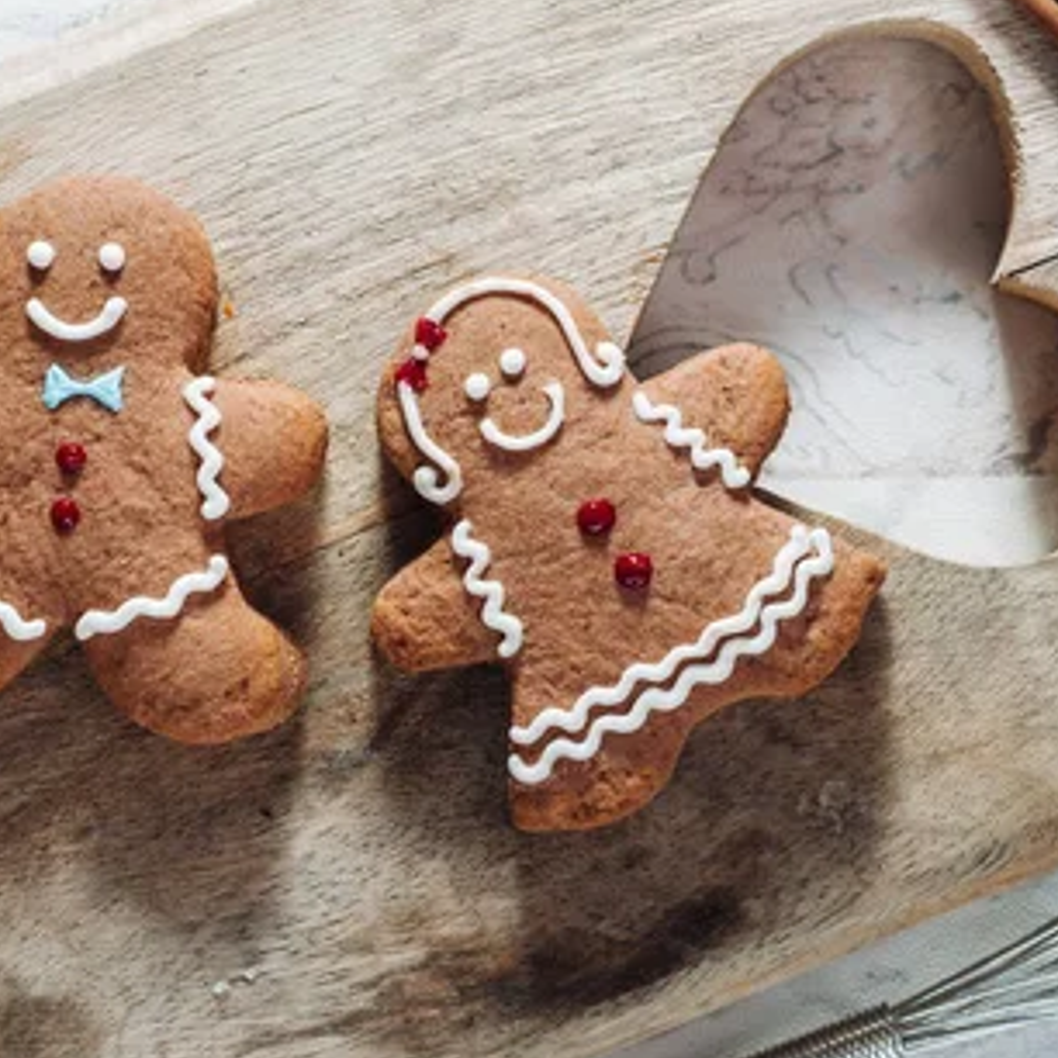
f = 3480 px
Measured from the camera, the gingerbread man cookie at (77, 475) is 49.5 centimeters away.
